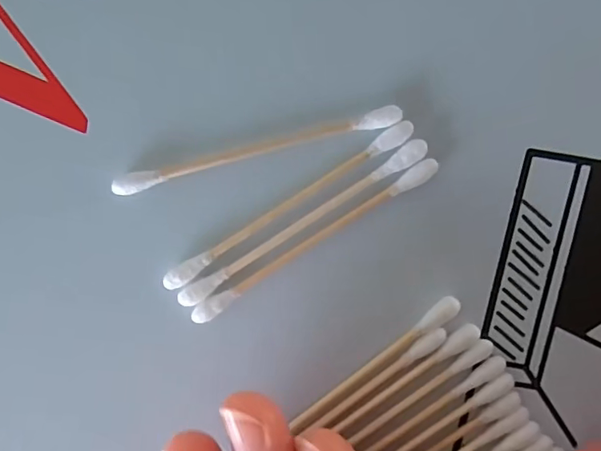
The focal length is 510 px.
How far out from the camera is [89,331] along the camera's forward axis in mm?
145

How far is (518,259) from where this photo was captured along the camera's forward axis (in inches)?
5.20

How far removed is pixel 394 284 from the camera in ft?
0.440

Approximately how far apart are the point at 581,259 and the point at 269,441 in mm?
90

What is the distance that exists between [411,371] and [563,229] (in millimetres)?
53

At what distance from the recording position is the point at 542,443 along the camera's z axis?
0.135 metres

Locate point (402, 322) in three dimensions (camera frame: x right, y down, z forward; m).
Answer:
(0.027, 0.025, 0.135)

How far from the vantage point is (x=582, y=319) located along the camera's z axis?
0.442 ft

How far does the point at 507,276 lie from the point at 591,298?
0.077 ft

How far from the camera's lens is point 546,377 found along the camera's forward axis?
0.136m

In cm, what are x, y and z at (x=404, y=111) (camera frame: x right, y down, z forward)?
(2.5, -2.8, 12.5)

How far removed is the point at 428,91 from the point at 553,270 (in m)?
0.056

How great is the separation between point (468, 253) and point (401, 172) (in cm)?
2.9

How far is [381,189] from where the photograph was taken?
0.127 m

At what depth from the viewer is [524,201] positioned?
5.13 inches

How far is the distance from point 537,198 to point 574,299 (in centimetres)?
2.8

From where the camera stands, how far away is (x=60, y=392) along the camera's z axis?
144mm

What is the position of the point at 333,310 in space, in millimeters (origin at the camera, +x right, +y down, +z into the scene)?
(9, 22, 135)
